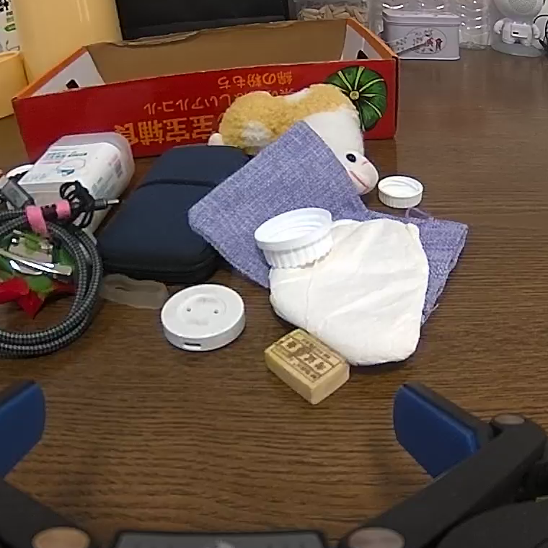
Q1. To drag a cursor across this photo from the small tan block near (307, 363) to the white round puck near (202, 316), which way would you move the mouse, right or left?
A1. left

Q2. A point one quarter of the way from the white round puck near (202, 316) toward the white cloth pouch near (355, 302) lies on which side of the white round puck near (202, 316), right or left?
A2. right

